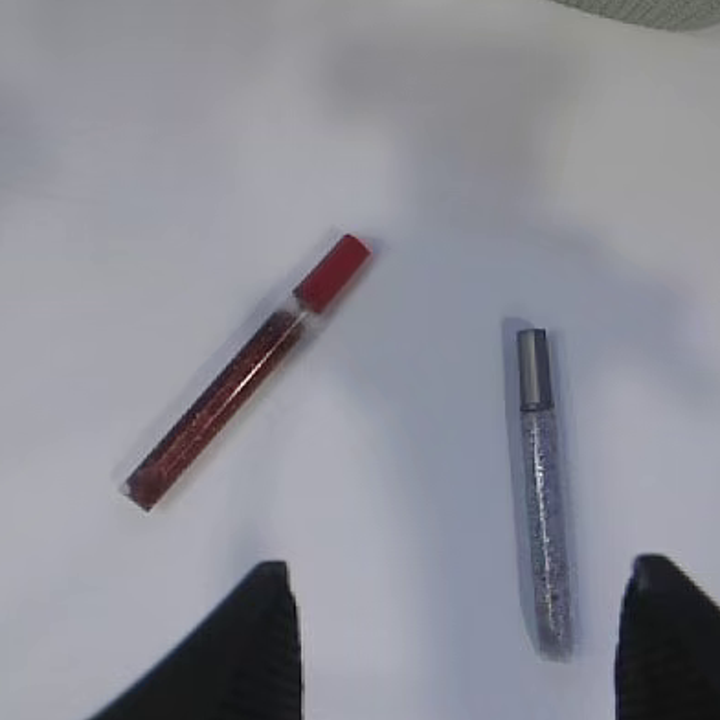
From the fingertips, the distance to the silver glitter glue pen near (540, 489) comes to 23.5 centimetres.
